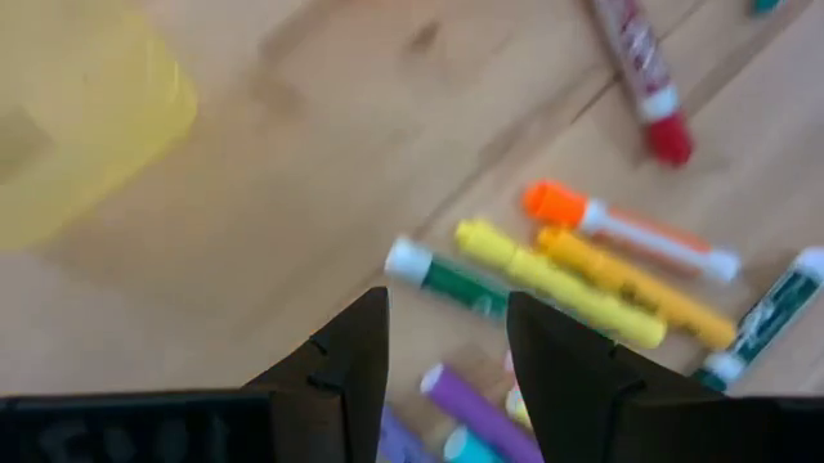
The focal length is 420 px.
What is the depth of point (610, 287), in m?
0.21
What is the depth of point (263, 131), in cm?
20.0
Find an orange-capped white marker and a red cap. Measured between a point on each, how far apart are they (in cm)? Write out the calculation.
Orange-capped white marker: at (559, 206), depth ≈ 20.9 cm
Red cap: at (667, 136), depth ≈ 21.7 cm
Gap in the image plane ≈ 7.1 cm
Depth gap = 21.7 − 20.9 = 0.8 cm
Straight-line distance = √(gap in the image plane² + depth gap²) = √(7.1² + 0.8²) = 7.1 cm
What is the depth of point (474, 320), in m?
0.22
